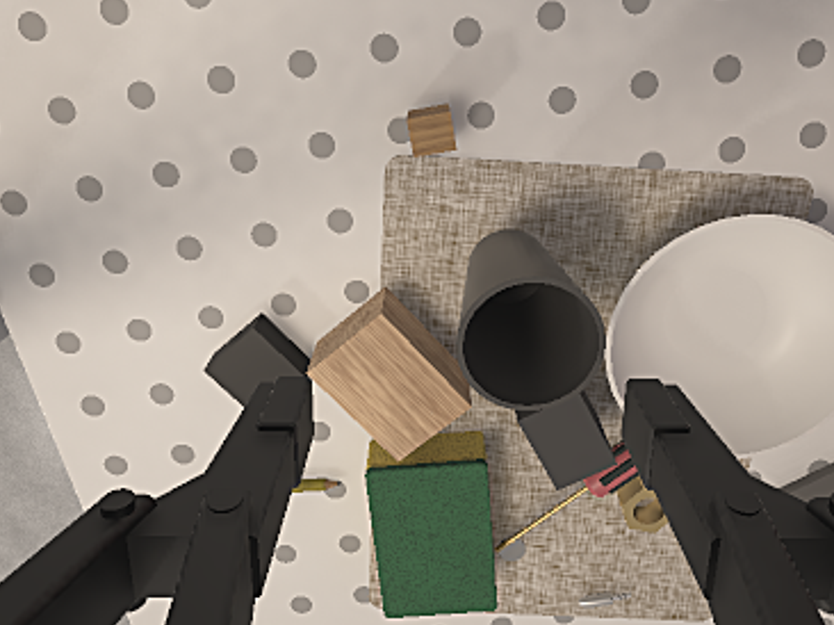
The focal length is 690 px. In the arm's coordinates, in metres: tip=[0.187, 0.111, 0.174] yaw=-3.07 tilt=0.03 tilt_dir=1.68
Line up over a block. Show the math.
Block: pixel (431, 131)
Where the gripper would land: (443, 143)
Offset right in the picture ~ -0.006 m
Offset up in the picture ~ 0.012 m
Picture right, in the arm's axes = (cos(yaw), sin(yaw)) = (cos(-3.07), sin(-3.07)) = (-0.997, -0.072)
Picture up, in the arm's axes = (-sin(yaw), cos(yaw)) = (0.072, -0.997)
Move = offset right * picture right + offset up * picture up = -0.006 * (-0.997, -0.072) + 0.012 * (0.072, -0.997) = (0.007, -0.012) m
Goal = tip + move = (0.187, 0.111) + (0.007, -0.012) = (0.194, 0.099) m
Distance to move = sqrt(0.007**2 + (-0.012)**2) = 0.014 m
Lined up to begin with (within 0.02 m)? 0.014 < 0.02, so yes
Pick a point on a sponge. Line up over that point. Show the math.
Sponge: pixel (434, 528)
Where the gripper would land: (443, 143)
Offset right in the picture ~ -0.004 m
Offset up in the picture ~ -0.233 m
Picture right, in the arm's axes = (cos(yaw), sin(yaw)) = (cos(-3.07), sin(-3.07)) = (-0.997, -0.072)
Picture up, in the arm's axes = (-sin(yaw), cos(yaw)) = (0.072, -0.997)
Move = offset right * picture right + offset up * picture up = -0.004 * (-0.997, -0.072) + (-0.233) * (0.072, -0.997) = (-0.013, 0.233) m
Goal = tip + move = (0.187, 0.111) + (-0.013, 0.233) = (0.174, 0.344) m
Distance to move = sqrt((-0.013)**2 + 0.233**2) = 0.233 m
Lined up to begin with (within 0.02 m)? 0.233 >= 0.02, so no
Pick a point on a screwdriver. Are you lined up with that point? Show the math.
Screwdriver: pixel (595, 484)
Where the gripper would land: (443, 143)
Offset right in the picture ~ 0.099 m
Offset up in the picture ~ -0.214 m
Picture right, in the arm's axes = (cos(yaw), sin(yaw)) = (cos(-3.07), sin(-3.07)) = (-0.997, -0.072)
Picture up, in the arm's axes = (-sin(yaw), cos(yaw)) = (0.072, -0.997)
Move = offset right * picture right + offset up * picture up = 0.099 * (-0.997, -0.072) + (-0.214) * (0.072, -0.997) = (-0.114, 0.206) m
Goal = tip + move = (0.187, 0.111) + (-0.114, 0.206) = (0.073, 0.317) m
Distance to move = sqrt((-0.114)**2 + 0.206**2) = 0.235 m
Lined up (within 0.02 m)? 0.235 >= 0.02, so no
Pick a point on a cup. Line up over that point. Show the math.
Cup: pixel (525, 327)
Where the gripper would land: (443, 143)
Offset right in the picture ~ 0.047 m
Offset up in the picture ~ -0.098 m
Picture right, in the arm's axes = (cos(yaw), sin(yaw)) = (cos(-3.07), sin(-3.07)) = (-0.997, -0.072)
Picture up, in the arm's axes = (-sin(yaw), cos(yaw)) = (0.072, -0.997)
Move = offset right * picture right + offset up * picture up = 0.047 * (-0.997, -0.072) + (-0.098) * (0.072, -0.997) = (-0.054, 0.094) m
Goal = tip + move = (0.187, 0.111) + (-0.054, 0.094) = (0.133, 0.205) m
Distance to move = sqrt((-0.054)**2 + 0.094**2) = 0.108 m
Lined up to begin with (within 0.02 m)? 0.108 >= 0.02, so no
